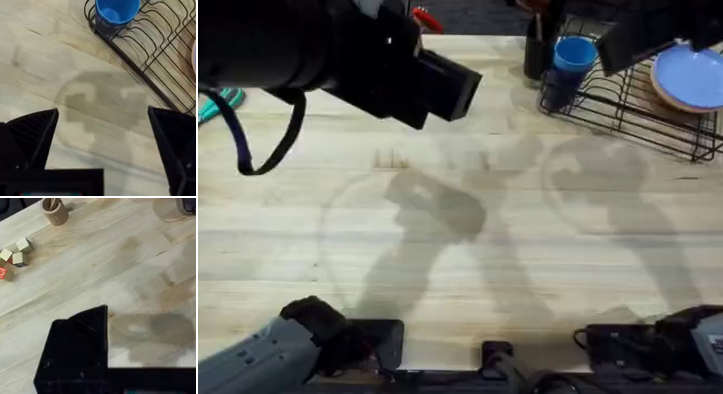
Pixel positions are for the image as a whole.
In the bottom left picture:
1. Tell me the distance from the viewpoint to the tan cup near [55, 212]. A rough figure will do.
Close to 52 cm.
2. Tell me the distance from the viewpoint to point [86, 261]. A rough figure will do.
Close to 54 cm.
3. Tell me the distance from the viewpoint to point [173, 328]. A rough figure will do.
Close to 47 cm.
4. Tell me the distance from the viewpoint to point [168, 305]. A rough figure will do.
Close to 48 cm.
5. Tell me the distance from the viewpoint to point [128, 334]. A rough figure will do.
Close to 49 cm.
